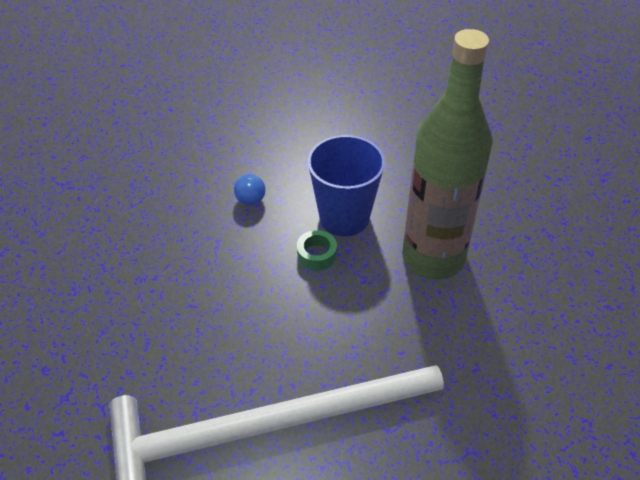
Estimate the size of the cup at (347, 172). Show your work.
Physical span ≈ 11.8 cm
Edge pixels: (340, 135), (360, 231)
Span in the image = √((360 − 340)² + (231 − 135)²) = 98 px
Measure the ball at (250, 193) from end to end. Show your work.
Physical span ≈ 3.8 cm
Edge pixels: (250, 174), (250, 205)
Span in the image = 205 − 174 = 31 px
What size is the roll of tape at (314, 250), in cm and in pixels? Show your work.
Physical span ≈ 4.6 cm
Edge pixels: (297, 250), (336, 250)
Span in the image = 336 − 297 = 39 px
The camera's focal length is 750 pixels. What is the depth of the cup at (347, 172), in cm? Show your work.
Depth = focal length × physical span ÷ span in the image = 750 × 11.8 ÷ 98 = 90.3 cm
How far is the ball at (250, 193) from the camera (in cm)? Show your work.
Depth = focal length × physical span ÷ span in the image = 750 × 3.8 ÷ 31 = 91.9 cm
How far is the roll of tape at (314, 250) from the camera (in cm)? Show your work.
Depth = focal length × physical span ÷ span in the image = 750 × 4.6 ÷ 39 = 88.5 cm
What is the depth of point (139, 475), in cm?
69.3
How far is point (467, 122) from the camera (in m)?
0.71
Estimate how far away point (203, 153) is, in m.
1.01
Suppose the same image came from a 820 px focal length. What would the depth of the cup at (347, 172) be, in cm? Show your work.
Depth = focal length × physical span ÷ span in the image = 820 × 11.8 ÷ 98 = 98.7 cm
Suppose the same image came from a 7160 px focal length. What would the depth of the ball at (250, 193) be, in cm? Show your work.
Depth = focal length × physical span ÷ span in the image = 7160 × 3.8 ÷ 31 = 877.7 cm
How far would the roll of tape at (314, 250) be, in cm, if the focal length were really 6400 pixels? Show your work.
Depth = focal length × physical span ÷ span in the image = 6400 × 4.6 ÷ 39 = 754.9 cm
